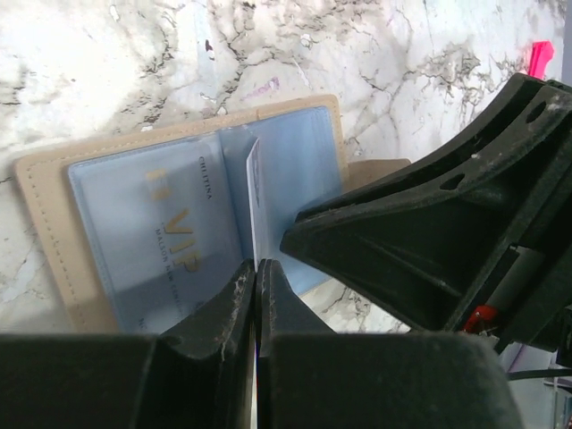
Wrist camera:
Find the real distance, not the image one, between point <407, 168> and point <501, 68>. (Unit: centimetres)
Measured point to point, point <407, 168> and point <501, 68> are 30.0 cm apart.
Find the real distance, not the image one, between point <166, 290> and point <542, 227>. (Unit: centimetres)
Measured point to point, point <166, 290> and point <542, 227> are 13.8 cm apart.
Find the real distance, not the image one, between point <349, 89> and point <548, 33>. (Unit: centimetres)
Measured point to point, point <349, 89> and point <548, 33> are 41.8 cm apart.
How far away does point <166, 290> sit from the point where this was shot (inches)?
Point <166, 290> has a depth from the camera of 6.0 in.
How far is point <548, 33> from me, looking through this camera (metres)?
The depth of point <548, 33> is 0.488 m.
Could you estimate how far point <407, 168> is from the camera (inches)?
Looking through the camera, point <407, 168> is about 7.0 in away.
